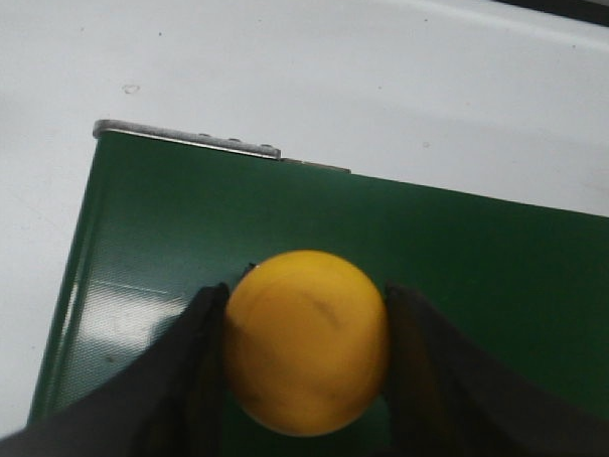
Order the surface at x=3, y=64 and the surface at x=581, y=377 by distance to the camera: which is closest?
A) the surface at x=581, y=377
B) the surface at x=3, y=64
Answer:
A)
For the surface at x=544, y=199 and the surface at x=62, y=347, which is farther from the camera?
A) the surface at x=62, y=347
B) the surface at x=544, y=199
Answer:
B)
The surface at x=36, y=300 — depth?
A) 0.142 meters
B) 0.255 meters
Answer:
B)
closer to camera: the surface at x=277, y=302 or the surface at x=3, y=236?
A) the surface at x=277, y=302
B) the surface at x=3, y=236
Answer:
A)
